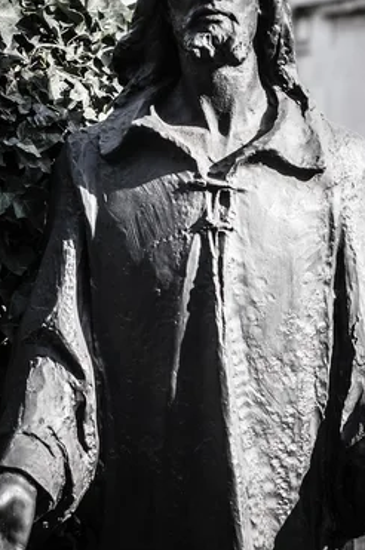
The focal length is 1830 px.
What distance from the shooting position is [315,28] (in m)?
23.1

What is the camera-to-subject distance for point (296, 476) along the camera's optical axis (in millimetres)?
4425

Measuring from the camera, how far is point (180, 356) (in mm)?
4382

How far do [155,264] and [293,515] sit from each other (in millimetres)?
689

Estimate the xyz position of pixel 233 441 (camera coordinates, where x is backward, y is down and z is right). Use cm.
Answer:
(-430, 39, 12)

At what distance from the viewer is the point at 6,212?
219 inches

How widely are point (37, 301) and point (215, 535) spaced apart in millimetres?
710

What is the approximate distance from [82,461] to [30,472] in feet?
0.73

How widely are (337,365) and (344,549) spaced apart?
471mm

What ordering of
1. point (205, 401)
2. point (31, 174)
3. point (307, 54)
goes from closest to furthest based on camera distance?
point (205, 401) → point (31, 174) → point (307, 54)

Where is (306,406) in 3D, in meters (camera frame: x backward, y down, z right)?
(-4.44, 0.32, 0.30)

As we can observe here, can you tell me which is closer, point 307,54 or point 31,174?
point 31,174

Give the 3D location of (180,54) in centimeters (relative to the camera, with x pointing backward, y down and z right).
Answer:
(-456, -55, -1)

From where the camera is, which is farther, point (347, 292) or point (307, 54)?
point (307, 54)

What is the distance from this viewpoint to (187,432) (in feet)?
14.3

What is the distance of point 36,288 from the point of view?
177 inches

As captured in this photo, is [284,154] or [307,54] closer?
[284,154]

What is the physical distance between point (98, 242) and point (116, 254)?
2.2 inches

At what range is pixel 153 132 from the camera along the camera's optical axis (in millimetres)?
4478

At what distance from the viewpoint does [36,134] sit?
5584mm

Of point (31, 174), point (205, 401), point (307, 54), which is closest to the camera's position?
point (205, 401)

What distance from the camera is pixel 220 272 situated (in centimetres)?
439

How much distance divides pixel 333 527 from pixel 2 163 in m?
1.69
